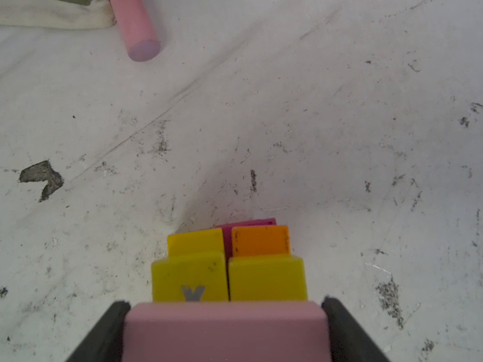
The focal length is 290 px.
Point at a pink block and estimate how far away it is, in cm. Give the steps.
Position in the image: (215, 359)
Endpoints: (122, 358), (330, 358)
Size in the image = 330 - 122 = 208 px
True size ≈ 5.8 cm
Distance = focal length × true size / size in the image = 290 × 5.8 / 208 = 8.1 cm
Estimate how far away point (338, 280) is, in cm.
19.9
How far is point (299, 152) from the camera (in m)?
0.222
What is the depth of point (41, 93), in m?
0.231
